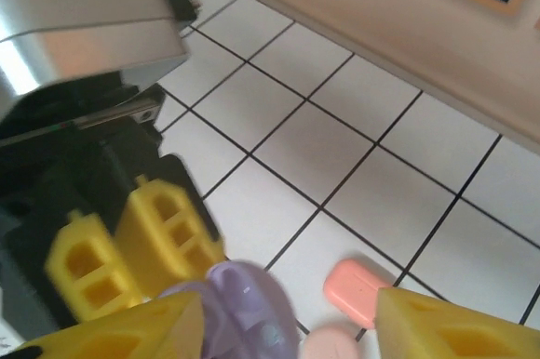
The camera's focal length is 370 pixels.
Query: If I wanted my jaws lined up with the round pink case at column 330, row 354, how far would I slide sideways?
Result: About 0.037 meters to the right, I think.
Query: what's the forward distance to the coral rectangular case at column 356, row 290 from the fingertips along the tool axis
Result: About 0.169 meters.
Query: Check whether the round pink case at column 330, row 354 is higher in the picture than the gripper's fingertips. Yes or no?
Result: No.
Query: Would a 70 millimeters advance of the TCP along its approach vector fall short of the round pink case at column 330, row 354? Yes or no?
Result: yes
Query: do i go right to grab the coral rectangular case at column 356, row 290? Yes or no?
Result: yes
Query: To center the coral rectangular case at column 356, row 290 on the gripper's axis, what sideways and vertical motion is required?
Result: The gripper should go 0.062 meters to the right and 0.157 meters down.
